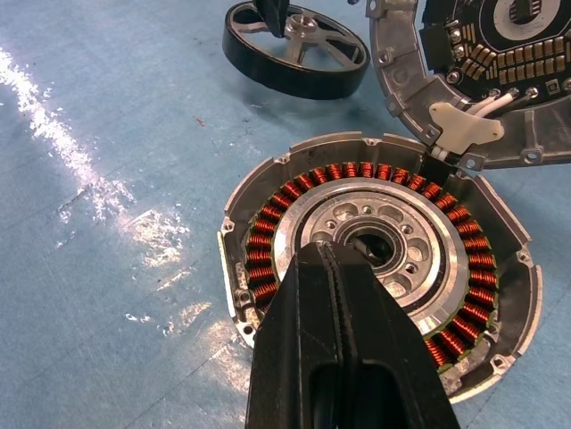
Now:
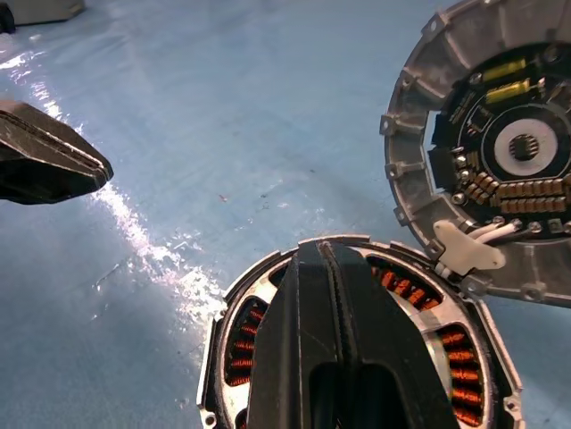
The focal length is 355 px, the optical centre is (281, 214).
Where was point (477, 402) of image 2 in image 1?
[491, 263]
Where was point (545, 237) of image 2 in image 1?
[543, 100]
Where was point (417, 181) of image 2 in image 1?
[409, 67]
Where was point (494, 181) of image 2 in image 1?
[492, 52]
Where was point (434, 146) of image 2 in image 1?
[424, 24]
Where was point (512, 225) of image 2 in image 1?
[509, 95]
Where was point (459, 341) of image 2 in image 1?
[464, 216]
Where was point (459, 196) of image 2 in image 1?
[455, 74]
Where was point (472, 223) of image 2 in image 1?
[467, 101]
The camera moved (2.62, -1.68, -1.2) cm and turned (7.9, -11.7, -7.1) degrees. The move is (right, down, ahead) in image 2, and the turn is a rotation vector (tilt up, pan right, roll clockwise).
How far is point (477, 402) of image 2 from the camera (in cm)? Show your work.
In image 1: (491, 263)
Lens distortion: small
With the camera's turn undone = (491, 263) rotated by (-7.9, 11.7, 7.1) degrees = (602, 363)
Disparity in x = 602 - 477 = 125 px
Pixels from centre = 602 - 281 = 321 px
Depth = (focal length · move right - pixels from centre · move ahead) / disparity = (355 · 2.62 - 321 · (-1.2)) / 125 = (930.1 - (-385.2)) / 125 = 1315.3 / 125 = 10.5 cm
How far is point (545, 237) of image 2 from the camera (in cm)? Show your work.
In image 1: (543, 100)
Lens distortion: small
With the camera's turn undone = (543, 100) rotated by (-7.9, 11.7, 7.1) degrees = (677, 178)
Disparity in x = 677 - 545 = 132 px
Pixels from centre = 677 - 281 = 396 px
Depth = (focal length · move right - pixels from centre · move ahead) / disparity = (355 · 2.62 - 396 · (-1.2)) / 132 = (930.1 - (-475.2)) / 132 = 1405.3 / 132 = 10.6 cm
